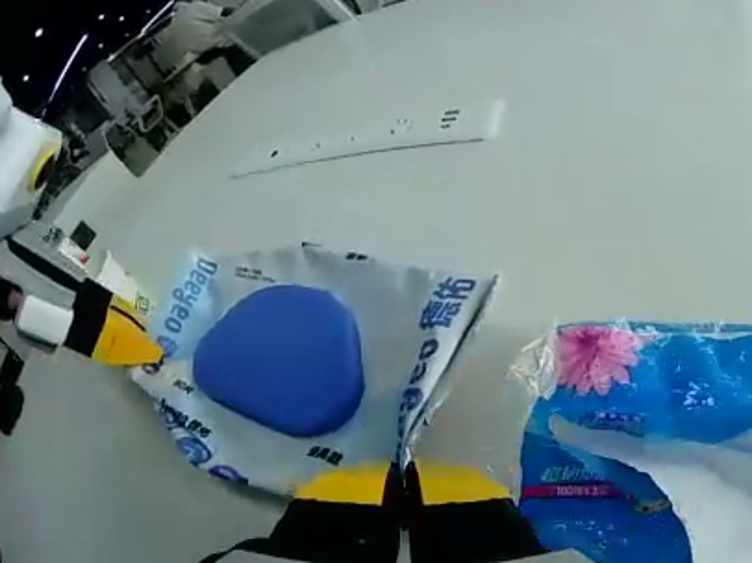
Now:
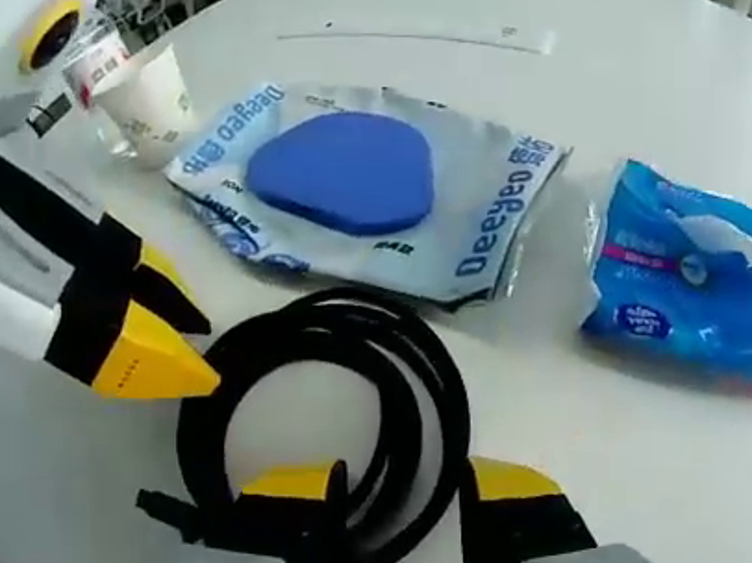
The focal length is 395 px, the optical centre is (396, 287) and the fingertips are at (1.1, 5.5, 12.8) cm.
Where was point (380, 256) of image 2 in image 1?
[311, 467]
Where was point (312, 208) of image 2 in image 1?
[252, 407]
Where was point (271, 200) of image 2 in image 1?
[218, 399]
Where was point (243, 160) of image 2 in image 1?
[190, 354]
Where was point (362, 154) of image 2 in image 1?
[284, 346]
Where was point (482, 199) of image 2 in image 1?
[400, 378]
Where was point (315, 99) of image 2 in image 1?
[245, 270]
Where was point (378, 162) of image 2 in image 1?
[303, 348]
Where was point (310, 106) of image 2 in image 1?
[242, 280]
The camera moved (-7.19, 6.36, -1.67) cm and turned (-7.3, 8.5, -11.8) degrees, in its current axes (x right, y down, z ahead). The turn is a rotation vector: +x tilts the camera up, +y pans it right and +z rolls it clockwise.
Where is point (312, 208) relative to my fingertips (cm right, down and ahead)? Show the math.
Same point in image 1: (252, 407)
Lens distortion: too large to triangulate
Depth ≈ 19.2 cm
Right of the camera ≈ -4.2 cm
Down from the camera ≈ -4.0 cm
From the fingertips = (right, down, depth) - fingertips = (-4.2, -4.0, 19.2) - (1.1, 5.5, 12.8) = (-5.3, -9.5, 6.4) cm
If I closed now, would that point be between the fingertips? no
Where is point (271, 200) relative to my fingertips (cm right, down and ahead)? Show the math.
Same point in image 1: (218, 399)
Lens distortion: too large to triangulate
Depth ≈ 20.4 cm
Right of the camera ≈ -6.8 cm
Down from the camera ≈ -4.7 cm
From the fingertips = (right, down, depth) - fingertips = (-6.8, -4.7, 20.4) - (1.1, 5.5, 12.8) = (-7.9, -10.2, 7.6) cm
If I closed now, would that point be between the fingertips? no
